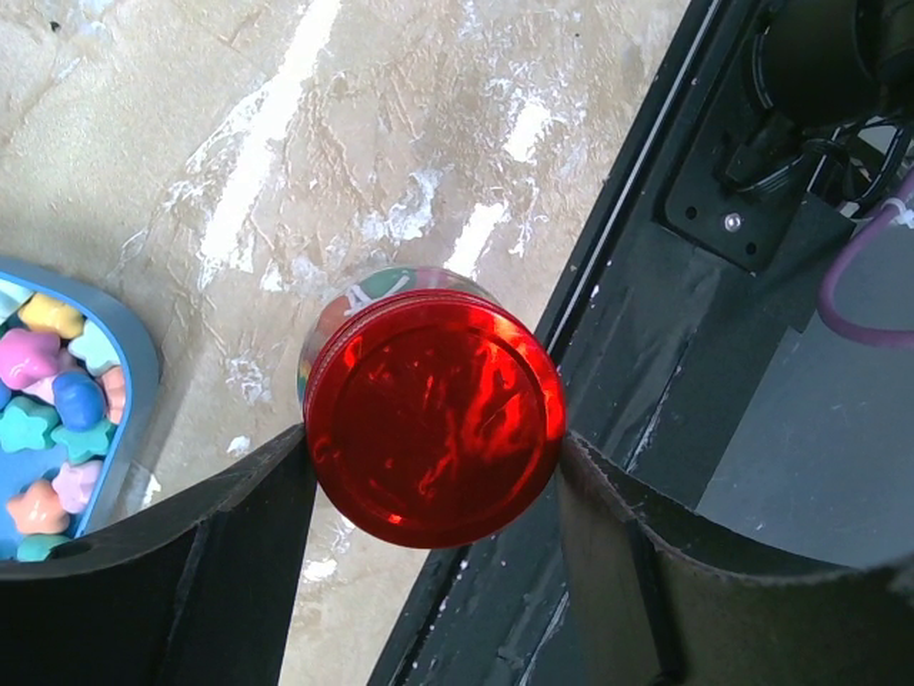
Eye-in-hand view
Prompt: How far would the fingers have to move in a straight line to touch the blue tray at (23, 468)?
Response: 19.9 cm

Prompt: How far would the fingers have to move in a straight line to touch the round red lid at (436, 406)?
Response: 2.1 cm

